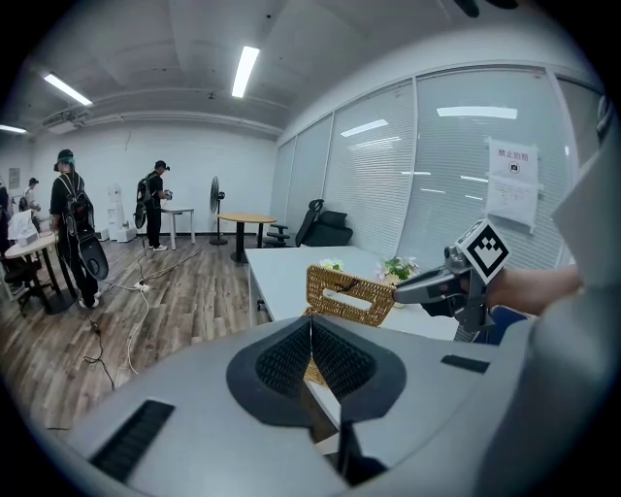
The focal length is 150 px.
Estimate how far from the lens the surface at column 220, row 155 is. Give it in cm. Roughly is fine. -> Its depth is about 288 cm.
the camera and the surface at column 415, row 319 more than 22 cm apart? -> Yep.
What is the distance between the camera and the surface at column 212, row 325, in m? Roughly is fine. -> The depth is 1.07 m.
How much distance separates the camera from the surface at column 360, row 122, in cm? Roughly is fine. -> Maybe 126 cm.
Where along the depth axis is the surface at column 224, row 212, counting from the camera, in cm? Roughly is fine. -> It's 328 cm away.
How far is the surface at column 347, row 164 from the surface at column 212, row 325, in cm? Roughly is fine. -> The distance is about 208 cm.
